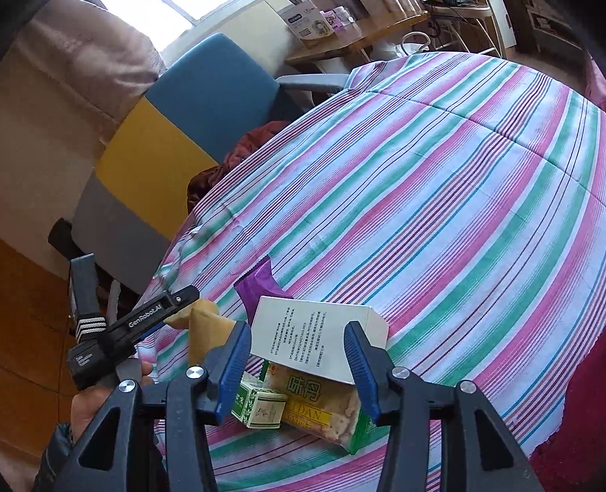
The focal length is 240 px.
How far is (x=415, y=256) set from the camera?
0.623 feet

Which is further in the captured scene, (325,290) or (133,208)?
(133,208)

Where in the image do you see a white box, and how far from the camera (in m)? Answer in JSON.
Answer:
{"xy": [318, 333], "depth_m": 0.150}

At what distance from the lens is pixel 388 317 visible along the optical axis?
0.178m

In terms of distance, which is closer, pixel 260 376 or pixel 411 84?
pixel 260 376

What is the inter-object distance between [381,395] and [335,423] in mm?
105

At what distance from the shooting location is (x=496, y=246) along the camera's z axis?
14.8 cm

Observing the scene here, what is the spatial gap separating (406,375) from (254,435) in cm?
19.6

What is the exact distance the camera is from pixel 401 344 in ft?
0.524

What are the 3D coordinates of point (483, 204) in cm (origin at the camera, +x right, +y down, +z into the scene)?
(16.6, -4.1, 17.0)

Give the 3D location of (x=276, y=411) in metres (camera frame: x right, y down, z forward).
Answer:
(-0.020, 0.126, 0.150)

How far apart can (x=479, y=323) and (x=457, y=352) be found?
0.027 metres

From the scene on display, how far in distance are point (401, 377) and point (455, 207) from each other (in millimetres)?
179

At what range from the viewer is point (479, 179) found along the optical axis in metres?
0.183

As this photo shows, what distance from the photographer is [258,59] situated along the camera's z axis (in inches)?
34.41

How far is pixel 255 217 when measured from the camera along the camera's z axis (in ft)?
1.151

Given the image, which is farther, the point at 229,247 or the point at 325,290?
the point at 229,247

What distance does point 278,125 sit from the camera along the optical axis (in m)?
0.678
